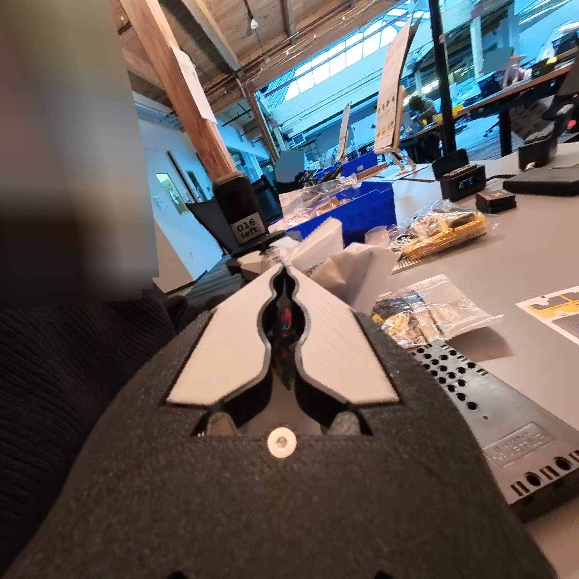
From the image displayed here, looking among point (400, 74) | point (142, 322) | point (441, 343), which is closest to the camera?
point (441, 343)

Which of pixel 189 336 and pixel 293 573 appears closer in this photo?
pixel 293 573

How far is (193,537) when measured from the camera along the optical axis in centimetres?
4.0

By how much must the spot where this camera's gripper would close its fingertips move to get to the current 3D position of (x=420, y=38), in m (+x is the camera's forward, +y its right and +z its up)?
(4.503, 2.506, 4.803)

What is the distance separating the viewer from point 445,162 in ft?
1.811

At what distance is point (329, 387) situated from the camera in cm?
6.8

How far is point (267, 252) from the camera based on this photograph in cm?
21.0

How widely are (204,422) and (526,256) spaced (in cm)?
38.3

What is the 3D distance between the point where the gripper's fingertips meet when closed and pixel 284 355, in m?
0.058

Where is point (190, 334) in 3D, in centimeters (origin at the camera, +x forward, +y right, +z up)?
(8.5, -3.5, -1.6)

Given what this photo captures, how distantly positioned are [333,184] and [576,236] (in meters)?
0.492

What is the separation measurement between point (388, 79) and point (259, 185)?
1276mm

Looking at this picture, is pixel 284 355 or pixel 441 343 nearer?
pixel 284 355

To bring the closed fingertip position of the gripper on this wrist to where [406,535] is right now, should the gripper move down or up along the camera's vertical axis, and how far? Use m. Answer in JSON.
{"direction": "down", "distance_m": 0.055}

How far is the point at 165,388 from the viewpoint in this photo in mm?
67

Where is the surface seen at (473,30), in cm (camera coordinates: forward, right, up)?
(470.2, 355.2, 501.7)

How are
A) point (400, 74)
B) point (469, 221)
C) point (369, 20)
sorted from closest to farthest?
point (469, 221) < point (400, 74) < point (369, 20)

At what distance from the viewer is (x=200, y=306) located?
0.457 m

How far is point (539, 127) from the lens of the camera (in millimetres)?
2456

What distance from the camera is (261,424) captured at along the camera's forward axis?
0.783 feet

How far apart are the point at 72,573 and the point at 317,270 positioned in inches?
5.51

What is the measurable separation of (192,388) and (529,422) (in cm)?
17.8

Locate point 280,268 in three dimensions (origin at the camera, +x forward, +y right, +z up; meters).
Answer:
(0.127, -0.005, 0.011)

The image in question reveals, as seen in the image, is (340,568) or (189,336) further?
(189,336)

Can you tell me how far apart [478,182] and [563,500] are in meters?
0.586

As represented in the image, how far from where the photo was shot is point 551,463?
0.116 meters

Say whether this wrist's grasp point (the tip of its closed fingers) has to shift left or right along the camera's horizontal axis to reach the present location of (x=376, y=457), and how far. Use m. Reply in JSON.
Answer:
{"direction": "right", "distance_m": 0.018}
